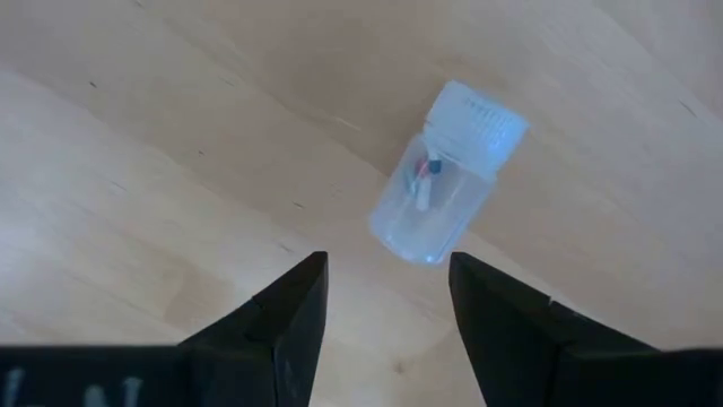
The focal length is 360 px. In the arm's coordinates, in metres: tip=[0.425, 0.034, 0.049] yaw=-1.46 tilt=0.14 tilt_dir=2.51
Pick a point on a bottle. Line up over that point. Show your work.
Bottle: pixel (443, 180)
Spot straight below the gripper: (398, 189)
Gap right in the picture: about 0.018 m
Gap up in the picture: about 0.006 m
Picture right, in the arm's axes = (cos(yaw), sin(yaw)) = (cos(-1.46), sin(-1.46)) = (0.111, -0.994)
Picture up, in the arm's axes = (-sin(yaw), cos(yaw)) = (0.994, 0.111)
Move = gap right * picture right + gap up * picture up = 0.018 * (0.111, -0.994) + 0.006 * (0.994, 0.111) = (0.008, -0.017) m
Target = tip + move = (0.425, 0.034) + (0.008, -0.017) = (0.433, 0.017) m
Distance to move = sqrt(0.008^2 + (-0.017)^2) = 0.019 m
Lined up before moving (within 0.02 m)? 0.019 < 0.02, so yes
